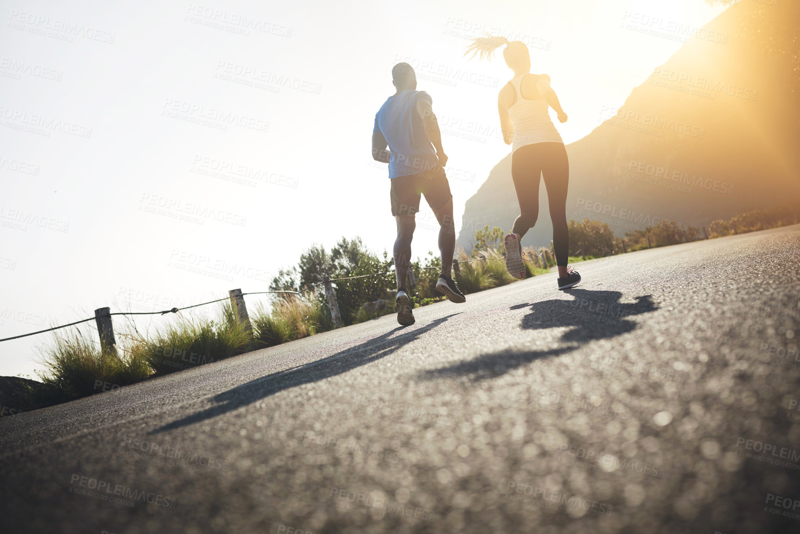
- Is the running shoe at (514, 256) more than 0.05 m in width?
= Yes.
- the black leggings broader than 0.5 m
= No.
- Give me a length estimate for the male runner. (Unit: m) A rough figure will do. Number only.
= 1.7
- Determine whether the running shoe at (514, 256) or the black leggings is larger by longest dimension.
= black leggings
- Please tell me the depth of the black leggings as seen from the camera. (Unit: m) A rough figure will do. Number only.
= 3.1
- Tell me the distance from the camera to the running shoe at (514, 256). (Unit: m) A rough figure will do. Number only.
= 3.0
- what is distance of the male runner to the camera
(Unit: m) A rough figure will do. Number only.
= 3.0
